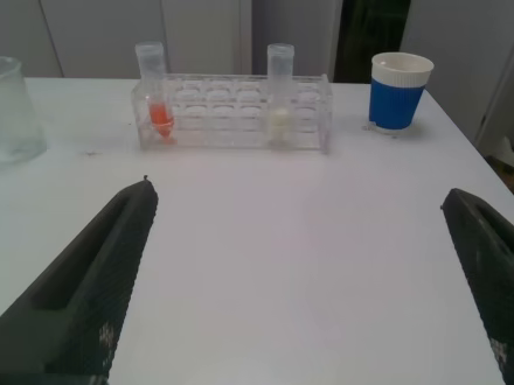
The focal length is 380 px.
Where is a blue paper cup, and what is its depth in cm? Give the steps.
Position in the image: (402, 69)
Edge pixels: (399, 129), (403, 52)
Apparent size = √((403 − 399)² + (129 − 52)²) = 77 px
Actual size ≈ 10.4 cm
Depth = focal length × actual size / apparent size = 380 × 10.4 / 77 = 51.3 cm
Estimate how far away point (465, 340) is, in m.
0.278
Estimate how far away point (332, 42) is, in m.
1.141
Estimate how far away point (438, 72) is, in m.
1.482
